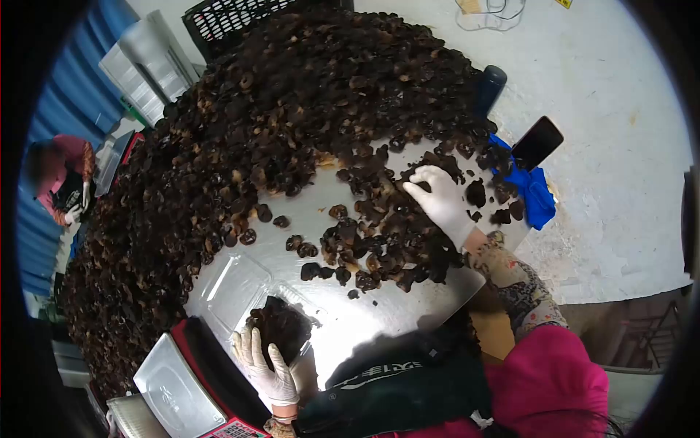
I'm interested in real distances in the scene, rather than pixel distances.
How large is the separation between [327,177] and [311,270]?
0.21 meters

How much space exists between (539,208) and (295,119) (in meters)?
0.63

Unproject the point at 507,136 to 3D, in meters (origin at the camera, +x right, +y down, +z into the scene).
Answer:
(0.418, -0.237, 0.485)

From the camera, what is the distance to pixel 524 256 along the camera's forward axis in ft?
2.21

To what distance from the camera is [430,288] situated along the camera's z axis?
15.82 inches

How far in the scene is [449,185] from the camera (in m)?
0.34

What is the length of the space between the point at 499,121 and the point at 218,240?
78.2cm

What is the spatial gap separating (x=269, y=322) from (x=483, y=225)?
488 millimetres

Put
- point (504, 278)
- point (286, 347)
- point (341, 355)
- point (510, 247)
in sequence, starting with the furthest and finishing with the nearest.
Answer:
point (510, 247) → point (341, 355) → point (286, 347) → point (504, 278)

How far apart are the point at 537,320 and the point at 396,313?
254 mm

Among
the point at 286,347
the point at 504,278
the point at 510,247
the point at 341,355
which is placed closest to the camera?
the point at 504,278

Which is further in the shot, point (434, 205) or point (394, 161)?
point (394, 161)

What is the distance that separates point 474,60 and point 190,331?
0.96 m

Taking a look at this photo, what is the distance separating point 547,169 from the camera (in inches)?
16.33

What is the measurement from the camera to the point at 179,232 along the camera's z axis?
0.43 metres

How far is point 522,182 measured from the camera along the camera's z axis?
441mm

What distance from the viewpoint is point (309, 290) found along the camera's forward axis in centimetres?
41.4

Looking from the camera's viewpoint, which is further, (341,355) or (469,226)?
(341,355)

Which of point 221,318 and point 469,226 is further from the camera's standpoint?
point 221,318

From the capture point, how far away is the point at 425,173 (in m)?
0.36

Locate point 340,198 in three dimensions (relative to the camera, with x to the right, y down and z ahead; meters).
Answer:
(-0.035, -0.051, 0.475)

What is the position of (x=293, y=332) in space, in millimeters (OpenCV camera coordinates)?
(-114, 200, 359)

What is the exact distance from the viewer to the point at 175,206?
0.41m
